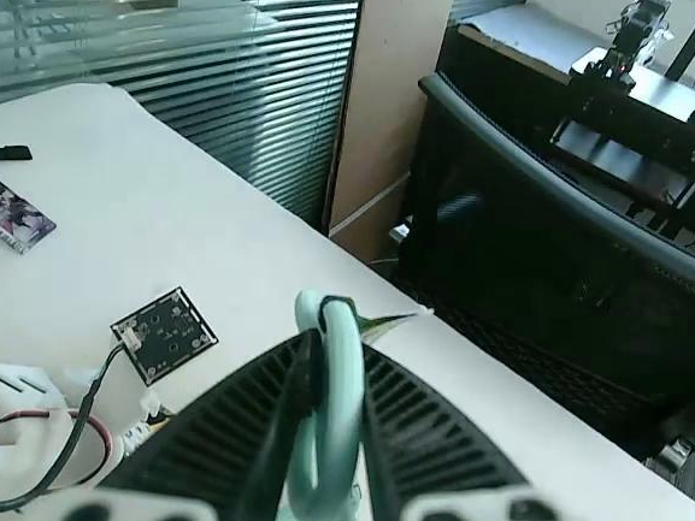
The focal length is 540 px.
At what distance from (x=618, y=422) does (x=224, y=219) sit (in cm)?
56.8

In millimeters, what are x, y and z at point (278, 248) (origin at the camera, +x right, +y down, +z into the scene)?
(-77, -14, 610)

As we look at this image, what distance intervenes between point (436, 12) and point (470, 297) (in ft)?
2.390

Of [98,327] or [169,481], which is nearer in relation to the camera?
[169,481]

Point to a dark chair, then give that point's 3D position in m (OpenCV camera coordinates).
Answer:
(532, 246), at (0.209, -0.016, 0.610)

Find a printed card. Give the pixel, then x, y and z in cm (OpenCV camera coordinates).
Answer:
(3, 211), at (-32.7, -4.7, 51.9)

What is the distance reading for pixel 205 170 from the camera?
67.7 centimetres

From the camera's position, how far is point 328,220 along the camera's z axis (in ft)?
4.235

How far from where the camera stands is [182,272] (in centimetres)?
54.7

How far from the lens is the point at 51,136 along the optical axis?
64.8 cm

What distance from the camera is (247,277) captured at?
567 millimetres

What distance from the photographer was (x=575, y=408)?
72.9 centimetres

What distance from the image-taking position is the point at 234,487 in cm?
8.5

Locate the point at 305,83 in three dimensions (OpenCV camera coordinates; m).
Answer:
(-0.087, -0.366, 1.123)

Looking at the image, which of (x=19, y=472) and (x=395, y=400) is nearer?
(x=395, y=400)

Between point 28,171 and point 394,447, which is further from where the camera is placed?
point 28,171

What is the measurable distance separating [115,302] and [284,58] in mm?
689

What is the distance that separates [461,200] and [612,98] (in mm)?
715

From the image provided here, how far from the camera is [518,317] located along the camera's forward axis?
70.3 centimetres
